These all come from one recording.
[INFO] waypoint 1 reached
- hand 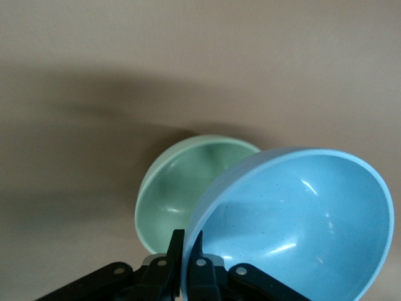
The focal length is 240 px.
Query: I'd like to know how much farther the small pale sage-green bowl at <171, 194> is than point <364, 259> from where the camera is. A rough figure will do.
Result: roughly 7 cm
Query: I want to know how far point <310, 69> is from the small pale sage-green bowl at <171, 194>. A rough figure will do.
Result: roughly 19 cm
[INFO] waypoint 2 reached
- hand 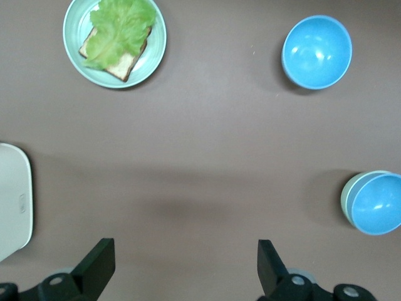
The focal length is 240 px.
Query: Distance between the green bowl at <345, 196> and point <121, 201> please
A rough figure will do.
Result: roughly 48 cm
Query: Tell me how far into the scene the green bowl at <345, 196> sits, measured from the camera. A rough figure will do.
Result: roughly 51 cm
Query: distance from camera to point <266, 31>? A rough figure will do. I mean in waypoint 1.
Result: roughly 22 cm
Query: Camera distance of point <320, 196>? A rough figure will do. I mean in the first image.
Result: roughly 17 cm
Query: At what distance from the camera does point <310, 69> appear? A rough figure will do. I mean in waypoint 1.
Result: roughly 24 cm
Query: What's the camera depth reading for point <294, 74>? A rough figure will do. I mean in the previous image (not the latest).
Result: roughly 24 cm
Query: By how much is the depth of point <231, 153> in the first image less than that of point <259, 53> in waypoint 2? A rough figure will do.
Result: 28 cm
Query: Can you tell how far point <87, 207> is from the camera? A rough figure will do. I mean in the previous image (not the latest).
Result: roughly 23 cm
